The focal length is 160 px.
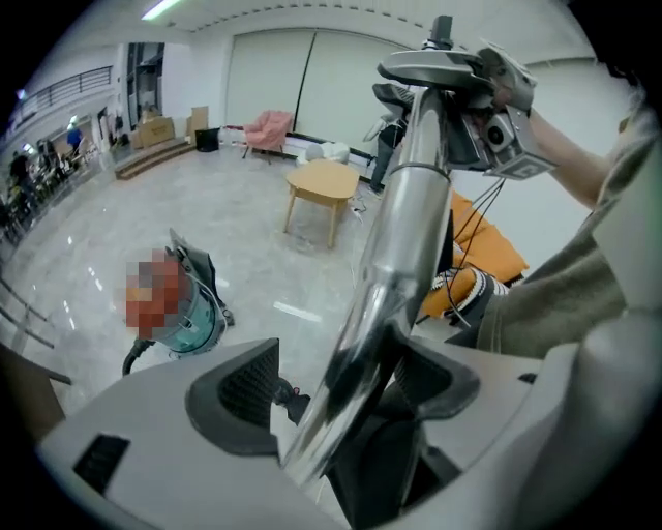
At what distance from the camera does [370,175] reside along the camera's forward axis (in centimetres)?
247.4

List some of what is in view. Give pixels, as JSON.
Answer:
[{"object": "vacuum cleaner", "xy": [180, 305]}, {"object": "chrome wand", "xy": [399, 217]}]

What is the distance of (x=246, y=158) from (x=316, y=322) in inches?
117.40

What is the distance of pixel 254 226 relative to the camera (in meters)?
1.220

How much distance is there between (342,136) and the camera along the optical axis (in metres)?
2.314

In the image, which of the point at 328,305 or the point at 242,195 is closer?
the point at 328,305

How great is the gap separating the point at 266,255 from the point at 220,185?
1.326 meters

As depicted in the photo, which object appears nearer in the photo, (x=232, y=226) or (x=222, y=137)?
(x=232, y=226)

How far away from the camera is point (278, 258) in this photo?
1068mm

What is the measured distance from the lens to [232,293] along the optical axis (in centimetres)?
81.1

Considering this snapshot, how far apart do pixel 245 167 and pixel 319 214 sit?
1.632 metres

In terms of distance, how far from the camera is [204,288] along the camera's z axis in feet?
1.722

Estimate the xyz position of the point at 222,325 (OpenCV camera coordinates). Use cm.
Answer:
(-54.9, 30.6, 64.9)

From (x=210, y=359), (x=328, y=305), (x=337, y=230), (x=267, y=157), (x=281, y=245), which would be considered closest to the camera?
(x=210, y=359)

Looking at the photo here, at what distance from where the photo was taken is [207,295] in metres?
0.569

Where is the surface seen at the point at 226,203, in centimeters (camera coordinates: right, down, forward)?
(-107.8, -60.3, 132.6)

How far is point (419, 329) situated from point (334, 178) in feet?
4.240

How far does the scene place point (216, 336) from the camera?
60.6cm
